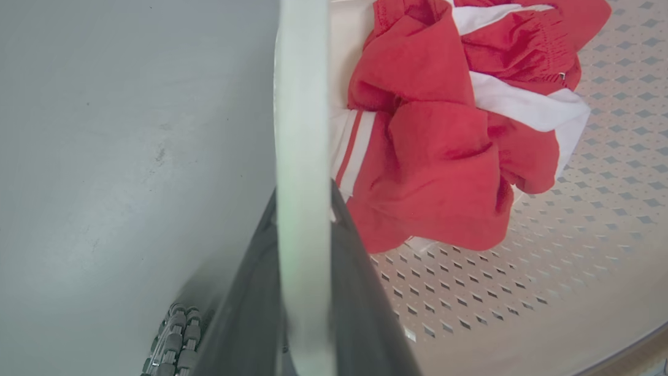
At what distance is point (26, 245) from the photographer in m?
0.39

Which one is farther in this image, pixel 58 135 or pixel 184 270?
pixel 184 270

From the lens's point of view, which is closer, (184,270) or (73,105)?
(73,105)

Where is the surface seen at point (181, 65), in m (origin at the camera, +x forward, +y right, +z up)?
(0.411, -0.222, 0.178)

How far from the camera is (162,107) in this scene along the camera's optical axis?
0.41 meters

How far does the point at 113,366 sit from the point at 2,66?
469 mm

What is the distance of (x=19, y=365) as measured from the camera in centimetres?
41.4

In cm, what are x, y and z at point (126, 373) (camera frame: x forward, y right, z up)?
(46.8, -33.3, -30.0)

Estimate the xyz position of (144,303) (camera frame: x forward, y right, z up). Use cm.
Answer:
(45.9, -29.6, -18.1)

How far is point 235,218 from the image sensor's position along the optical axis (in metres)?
0.48

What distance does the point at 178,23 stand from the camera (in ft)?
1.31

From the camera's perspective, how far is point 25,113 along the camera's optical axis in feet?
1.17

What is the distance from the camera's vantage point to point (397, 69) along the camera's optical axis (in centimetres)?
20.4

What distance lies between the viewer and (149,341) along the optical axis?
0.47 m

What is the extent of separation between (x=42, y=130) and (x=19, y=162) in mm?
53

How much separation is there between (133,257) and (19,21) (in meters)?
0.36

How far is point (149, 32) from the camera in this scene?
1.276 ft

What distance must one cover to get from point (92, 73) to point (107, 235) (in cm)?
23.2

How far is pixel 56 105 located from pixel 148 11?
7.12 inches

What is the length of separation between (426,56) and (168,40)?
0.38m
